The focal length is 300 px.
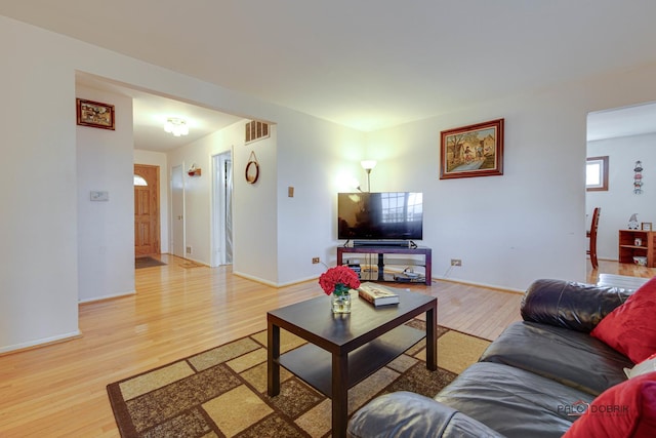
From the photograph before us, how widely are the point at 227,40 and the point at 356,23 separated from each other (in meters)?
1.03

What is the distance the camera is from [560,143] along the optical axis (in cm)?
328

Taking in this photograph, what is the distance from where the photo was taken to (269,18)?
212cm

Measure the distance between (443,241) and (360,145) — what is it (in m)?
2.05

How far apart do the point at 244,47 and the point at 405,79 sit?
160 centimetres

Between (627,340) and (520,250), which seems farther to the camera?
(520,250)

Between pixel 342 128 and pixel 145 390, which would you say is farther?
pixel 342 128

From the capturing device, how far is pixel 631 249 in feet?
17.5

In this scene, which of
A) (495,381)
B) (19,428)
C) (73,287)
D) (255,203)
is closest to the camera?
(495,381)

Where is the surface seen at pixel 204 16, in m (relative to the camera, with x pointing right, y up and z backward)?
(-0.87, 1.42, -2.10)

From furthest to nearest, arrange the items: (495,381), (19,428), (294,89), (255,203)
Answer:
(255,203) > (294,89) > (19,428) > (495,381)

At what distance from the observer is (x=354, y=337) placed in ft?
4.43

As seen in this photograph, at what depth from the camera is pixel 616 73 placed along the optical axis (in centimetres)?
293

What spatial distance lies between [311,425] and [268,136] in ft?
11.0

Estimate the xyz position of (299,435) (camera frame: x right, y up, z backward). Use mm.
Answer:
(-129, -988, -1362)

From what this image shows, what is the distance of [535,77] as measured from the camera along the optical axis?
3031 mm

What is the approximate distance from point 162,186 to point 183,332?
17.5 ft

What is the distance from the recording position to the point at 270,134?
393 cm

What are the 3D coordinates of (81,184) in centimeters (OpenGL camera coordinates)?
(-272, 38, -329)

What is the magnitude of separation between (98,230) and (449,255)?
14.5ft

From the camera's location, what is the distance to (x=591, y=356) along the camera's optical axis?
126 centimetres

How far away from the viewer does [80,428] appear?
1415 millimetres

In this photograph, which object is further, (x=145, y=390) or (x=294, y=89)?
(x=294, y=89)
